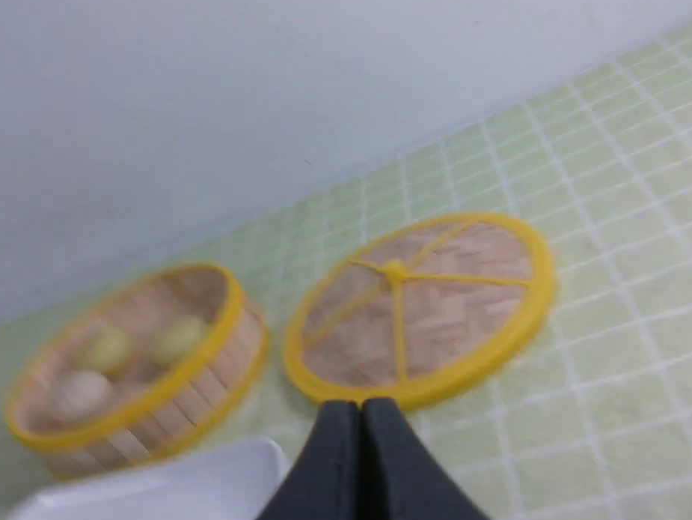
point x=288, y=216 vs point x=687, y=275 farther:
Point x=288, y=216
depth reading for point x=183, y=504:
45.5 centimeters
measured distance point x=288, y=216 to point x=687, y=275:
43.3 centimeters
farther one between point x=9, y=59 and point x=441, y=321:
Point x=9, y=59
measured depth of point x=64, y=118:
73.7 centimeters
